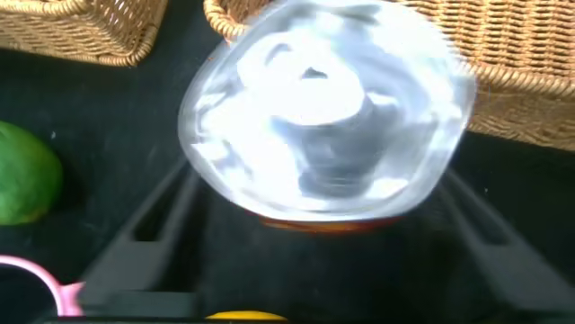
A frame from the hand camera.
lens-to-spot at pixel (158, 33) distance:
10 inches
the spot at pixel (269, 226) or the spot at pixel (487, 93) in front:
The spot at pixel (487, 93)
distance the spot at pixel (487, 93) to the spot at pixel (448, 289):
5 inches
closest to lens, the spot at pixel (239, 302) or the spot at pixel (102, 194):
The spot at pixel (239, 302)
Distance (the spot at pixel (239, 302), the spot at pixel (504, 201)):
7 inches
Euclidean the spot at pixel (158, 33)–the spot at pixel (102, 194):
6 inches
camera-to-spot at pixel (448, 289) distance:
7 inches
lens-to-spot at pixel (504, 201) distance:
7 inches
